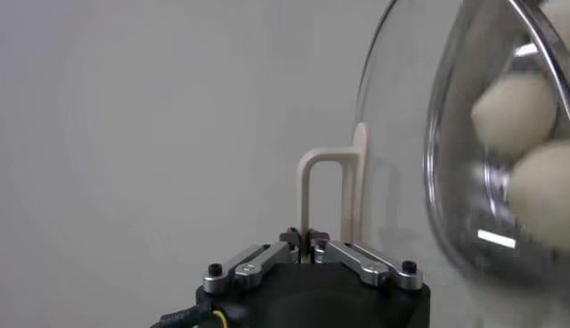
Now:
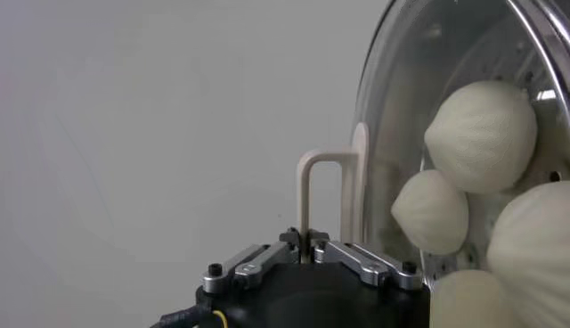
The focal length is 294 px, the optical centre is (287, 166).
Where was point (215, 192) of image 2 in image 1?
[275, 115]
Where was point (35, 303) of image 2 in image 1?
[100, 199]
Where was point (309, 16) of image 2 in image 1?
out of view
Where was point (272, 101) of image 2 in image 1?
[342, 33]
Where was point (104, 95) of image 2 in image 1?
[183, 13]
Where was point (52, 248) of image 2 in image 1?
[119, 150]
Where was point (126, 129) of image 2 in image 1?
[199, 47]
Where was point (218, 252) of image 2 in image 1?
[271, 172]
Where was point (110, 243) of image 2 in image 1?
[172, 153]
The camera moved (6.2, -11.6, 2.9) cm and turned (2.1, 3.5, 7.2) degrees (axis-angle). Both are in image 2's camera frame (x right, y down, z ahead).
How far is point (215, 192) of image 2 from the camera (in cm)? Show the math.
In image 1: (275, 115)
Lens distortion: small
Corrected for the turn = (275, 115) rotated by (-2.1, -3.5, -7.2) degrees = (251, 129)
Parallax in y = 129 − 192 = -63 px
Pixels from centre = 129 − 166 = -37 px
Depth = (focal length × move down − pixels from centre × move ahead) / parallax = (294 × (-11.6) − (-37) × 2.9) / (-63) = (-3410.4 − (-107.3)) / (-63) = -3303.1 / (-63) = 52.4 cm
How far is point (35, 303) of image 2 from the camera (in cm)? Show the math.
In image 1: (100, 199)
Lens distortion: small
Corrected for the turn = (100, 199) rotated by (-2.1, -3.5, -7.2) degrees = (79, 237)
Parallax in y = 237 − 303 = -66 px
Pixels from centre = 237 − 166 = 71 px
Depth = (focal length × move down − pixels from centre × move ahead) / parallax = (294 × (-11.6) − 71 × 2.9) / (-66) = (-3410.4 − 205.9) / (-66) = -3616.3 / (-66) = 54.8 cm
